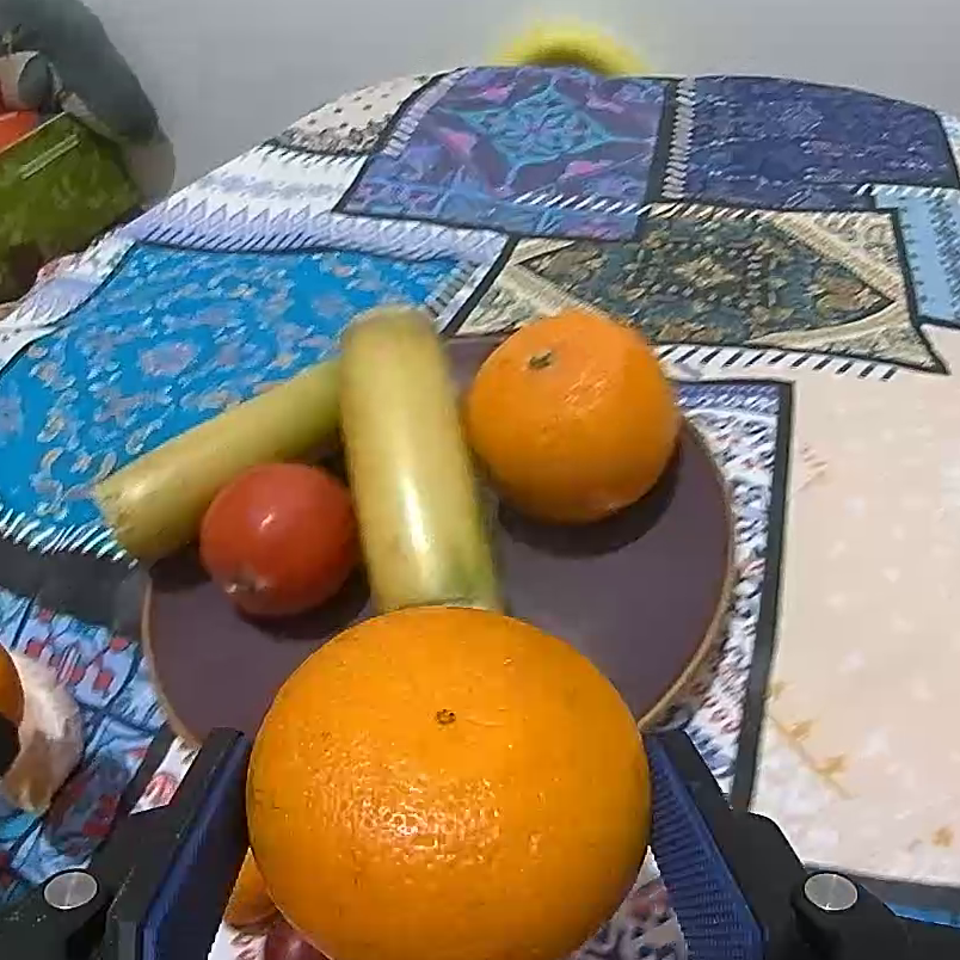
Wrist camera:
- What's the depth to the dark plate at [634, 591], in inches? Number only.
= 8.6
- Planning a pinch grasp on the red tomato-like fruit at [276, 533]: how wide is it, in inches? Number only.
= 2.0
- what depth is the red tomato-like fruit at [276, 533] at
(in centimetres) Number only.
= 21.6
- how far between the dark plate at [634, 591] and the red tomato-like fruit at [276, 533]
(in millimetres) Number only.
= 109
